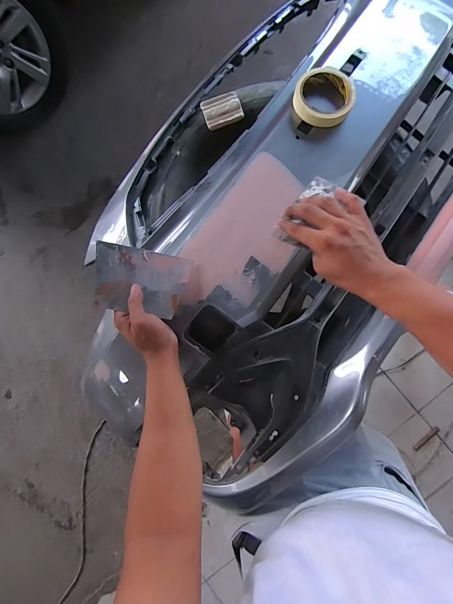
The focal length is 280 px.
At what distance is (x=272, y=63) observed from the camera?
59.81 inches

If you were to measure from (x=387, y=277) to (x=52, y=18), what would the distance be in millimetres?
1934

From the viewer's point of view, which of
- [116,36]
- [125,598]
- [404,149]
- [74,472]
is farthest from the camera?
[116,36]

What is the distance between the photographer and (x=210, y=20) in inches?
60.52

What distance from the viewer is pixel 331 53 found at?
523mm

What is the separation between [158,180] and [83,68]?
59.81 inches

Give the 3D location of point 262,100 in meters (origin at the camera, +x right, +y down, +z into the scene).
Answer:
(0.068, -0.385, 0.541)

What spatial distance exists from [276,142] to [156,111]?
158.7cm

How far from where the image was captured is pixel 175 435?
1.242 ft

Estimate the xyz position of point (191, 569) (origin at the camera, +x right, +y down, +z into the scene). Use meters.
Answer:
(-0.038, 0.294, 0.311)

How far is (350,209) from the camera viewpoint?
0.373m

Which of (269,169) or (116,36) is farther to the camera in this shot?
(116,36)

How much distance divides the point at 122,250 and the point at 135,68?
67.44 inches

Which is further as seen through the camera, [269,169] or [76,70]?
[76,70]

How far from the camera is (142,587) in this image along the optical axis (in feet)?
0.920

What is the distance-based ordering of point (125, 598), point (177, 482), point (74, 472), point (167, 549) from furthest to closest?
point (74, 472)
point (177, 482)
point (167, 549)
point (125, 598)

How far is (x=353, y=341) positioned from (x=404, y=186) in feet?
0.902

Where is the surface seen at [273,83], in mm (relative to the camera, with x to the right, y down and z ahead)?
(90, -420, 545)

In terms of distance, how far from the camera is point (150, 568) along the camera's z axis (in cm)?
29.5

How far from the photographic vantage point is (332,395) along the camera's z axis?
0.452 metres

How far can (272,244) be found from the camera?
45.0cm

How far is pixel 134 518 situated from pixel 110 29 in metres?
2.131

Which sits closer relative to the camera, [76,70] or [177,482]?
[177,482]
